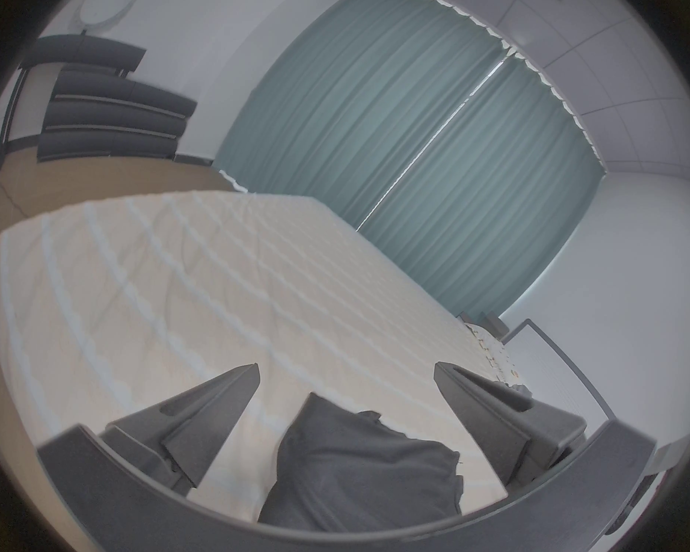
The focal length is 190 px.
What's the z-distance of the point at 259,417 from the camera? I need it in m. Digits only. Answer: 0.16
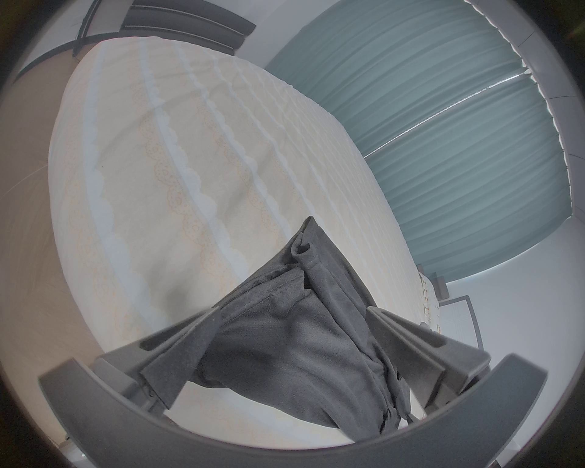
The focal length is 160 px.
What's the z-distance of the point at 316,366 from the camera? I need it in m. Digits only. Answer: 0.12
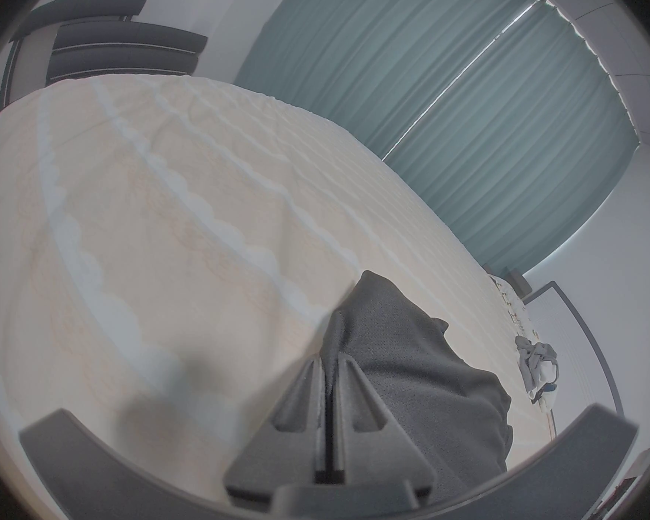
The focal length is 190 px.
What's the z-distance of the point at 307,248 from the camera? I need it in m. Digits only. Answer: 0.15
